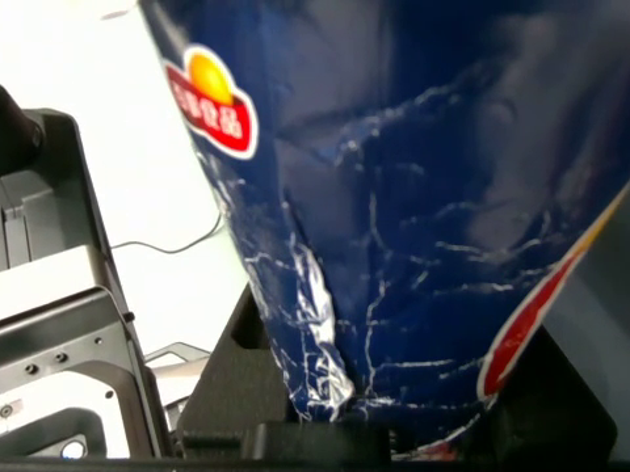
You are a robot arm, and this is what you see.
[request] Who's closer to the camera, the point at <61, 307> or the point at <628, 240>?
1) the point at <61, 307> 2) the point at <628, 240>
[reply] 2
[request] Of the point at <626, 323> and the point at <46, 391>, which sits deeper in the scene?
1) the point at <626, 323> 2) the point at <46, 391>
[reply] 2
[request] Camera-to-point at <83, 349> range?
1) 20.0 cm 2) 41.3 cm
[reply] 2
